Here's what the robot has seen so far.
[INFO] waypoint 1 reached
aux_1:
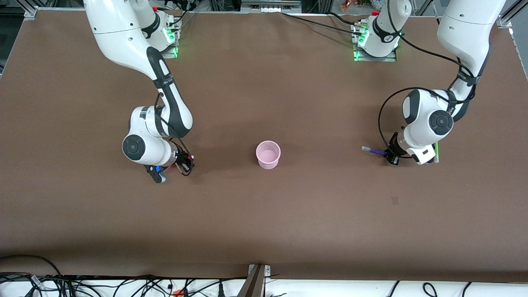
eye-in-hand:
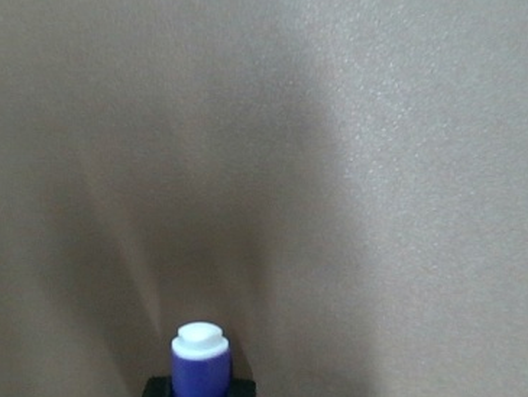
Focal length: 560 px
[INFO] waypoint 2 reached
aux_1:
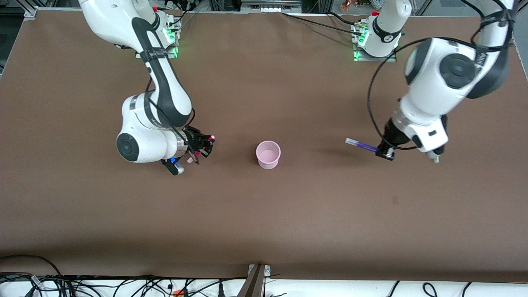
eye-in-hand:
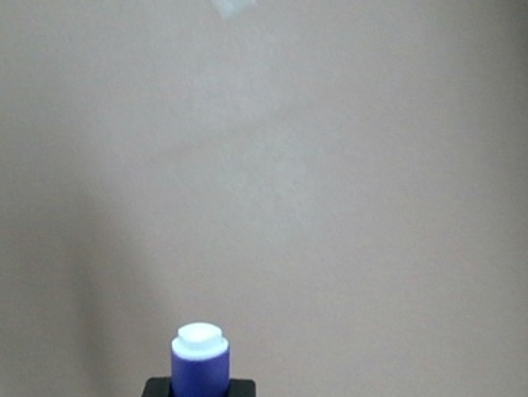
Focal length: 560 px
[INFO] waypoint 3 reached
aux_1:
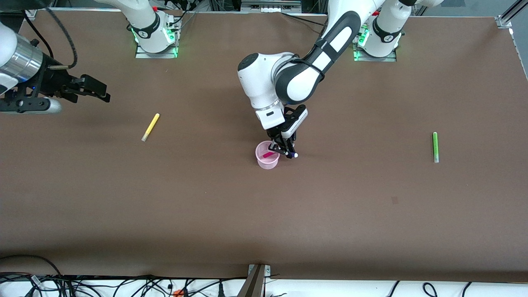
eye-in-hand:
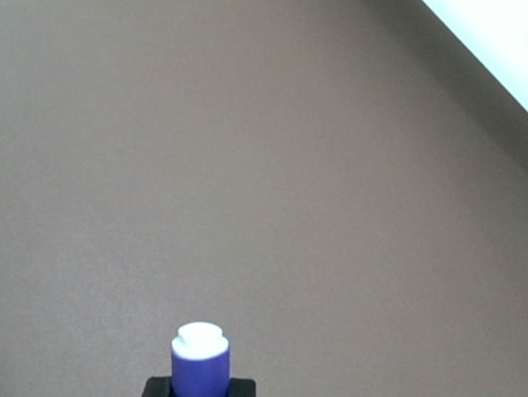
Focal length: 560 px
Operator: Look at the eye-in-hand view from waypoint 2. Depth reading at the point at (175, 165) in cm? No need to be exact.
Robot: 42 cm.
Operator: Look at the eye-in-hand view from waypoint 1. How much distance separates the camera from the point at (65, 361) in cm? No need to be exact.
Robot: 15 cm.
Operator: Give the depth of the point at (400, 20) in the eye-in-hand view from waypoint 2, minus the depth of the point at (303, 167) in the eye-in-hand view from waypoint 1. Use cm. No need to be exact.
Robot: 30 cm.
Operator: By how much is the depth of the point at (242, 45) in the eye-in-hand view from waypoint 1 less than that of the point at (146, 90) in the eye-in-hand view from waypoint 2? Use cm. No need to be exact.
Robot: 28 cm.
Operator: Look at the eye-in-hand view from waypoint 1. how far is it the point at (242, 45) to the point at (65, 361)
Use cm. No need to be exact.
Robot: 10 cm.
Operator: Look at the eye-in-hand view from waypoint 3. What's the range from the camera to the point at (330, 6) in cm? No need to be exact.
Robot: 49 cm.
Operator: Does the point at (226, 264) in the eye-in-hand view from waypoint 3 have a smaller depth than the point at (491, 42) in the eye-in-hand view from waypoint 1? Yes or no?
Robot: No.
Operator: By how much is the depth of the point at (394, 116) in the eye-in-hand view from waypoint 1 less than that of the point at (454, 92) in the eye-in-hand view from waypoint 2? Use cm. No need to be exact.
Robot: 32 cm.
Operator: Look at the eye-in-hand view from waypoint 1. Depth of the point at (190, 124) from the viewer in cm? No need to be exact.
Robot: 14 cm.
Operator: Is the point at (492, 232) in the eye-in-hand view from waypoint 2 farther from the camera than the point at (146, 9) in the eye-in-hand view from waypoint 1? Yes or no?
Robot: Yes.
